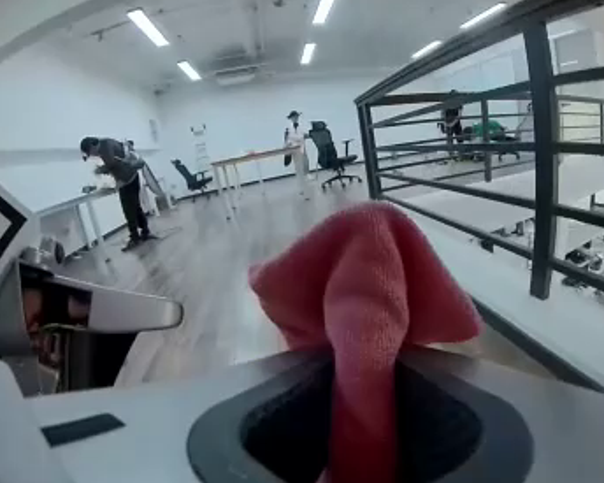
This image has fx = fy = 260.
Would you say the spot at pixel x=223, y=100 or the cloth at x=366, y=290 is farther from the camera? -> spot at pixel x=223, y=100
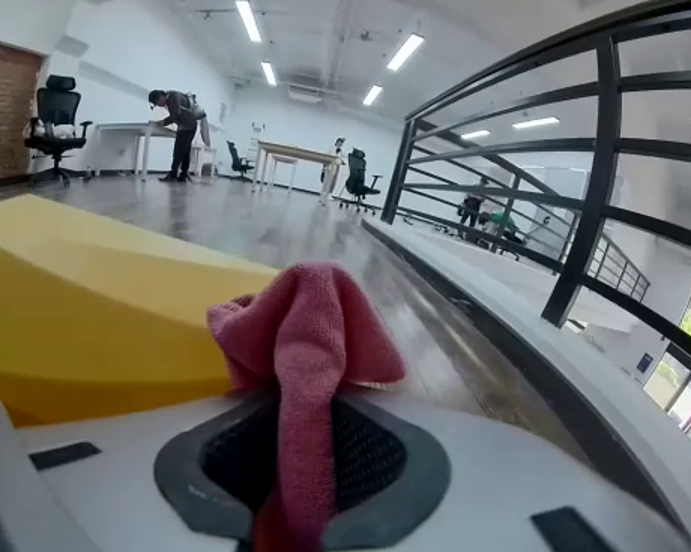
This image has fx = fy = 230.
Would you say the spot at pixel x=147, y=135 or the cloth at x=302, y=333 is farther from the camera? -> spot at pixel x=147, y=135
